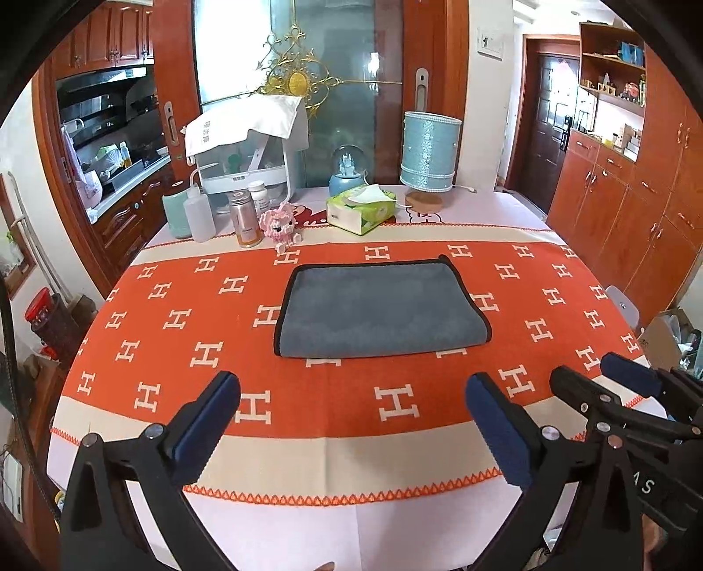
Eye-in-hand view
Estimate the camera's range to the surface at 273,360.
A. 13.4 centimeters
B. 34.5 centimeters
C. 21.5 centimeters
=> B.
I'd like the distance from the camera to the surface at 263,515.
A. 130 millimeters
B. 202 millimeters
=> B.
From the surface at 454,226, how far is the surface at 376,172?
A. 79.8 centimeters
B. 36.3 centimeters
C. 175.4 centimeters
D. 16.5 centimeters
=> B.
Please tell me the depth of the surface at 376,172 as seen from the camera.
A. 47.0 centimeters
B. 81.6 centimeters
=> B.
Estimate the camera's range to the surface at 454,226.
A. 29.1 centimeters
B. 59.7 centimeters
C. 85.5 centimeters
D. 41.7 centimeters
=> B.
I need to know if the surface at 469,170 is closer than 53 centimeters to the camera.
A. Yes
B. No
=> B.
